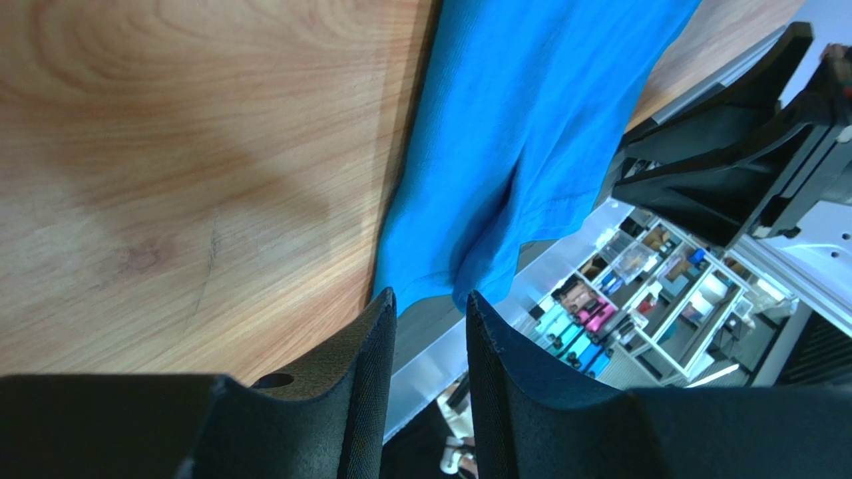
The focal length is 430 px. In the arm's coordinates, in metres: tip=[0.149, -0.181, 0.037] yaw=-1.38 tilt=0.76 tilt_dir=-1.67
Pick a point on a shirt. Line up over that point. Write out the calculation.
Shirt: pixel (510, 130)
Where the gripper would land: (366, 232)
Gap right in the picture ≈ 0.061 m
Gap up in the picture ≈ 0.020 m
Picture right, in the arm's axes = (cos(yaw), sin(yaw)) = (cos(-1.38), sin(-1.38)) = (0.190, -0.982)
Picture up, in the arm's axes = (-sin(yaw), cos(yaw)) = (0.982, 0.190)
Move = gap right × picture right + gap up × picture up = 0.061 × (0.190, -0.982) + 0.020 × (0.982, 0.190) = (0.031, -0.056) m
Goal = tip + move = (0.149, -0.181) + (0.031, -0.056) = (0.180, -0.237) m
Length of the move = √(0.031² + (-0.056)²) = 0.064 m
Lined up to begin with (within 0.02 m)? 0.064 ≥ 0.02, so no
